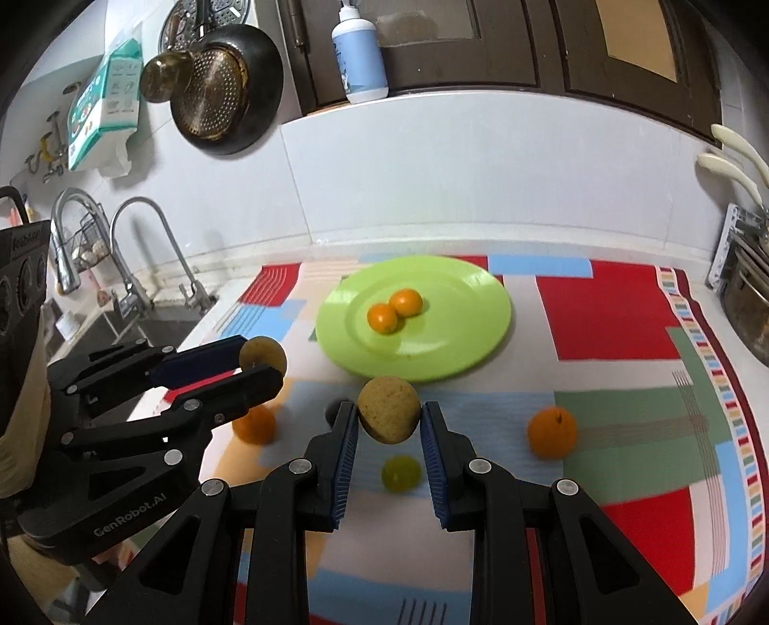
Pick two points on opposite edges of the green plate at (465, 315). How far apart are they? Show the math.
Actual span ≈ 21.5 cm
Opposite edges: (316, 319), (510, 319)
Span in pixels = 510 − 316 = 194 px
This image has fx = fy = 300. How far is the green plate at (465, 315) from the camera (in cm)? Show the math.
Depth = focal length × actual span / span in pixels = 300 × 21.5 / 194 = 33.2 cm
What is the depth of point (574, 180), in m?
0.300
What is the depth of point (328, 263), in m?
0.447
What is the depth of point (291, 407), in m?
0.270
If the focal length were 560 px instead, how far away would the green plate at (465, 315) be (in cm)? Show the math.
Depth = focal length × actual span / span in pixels = 560 × 21.5 / 194 = 62.1 cm
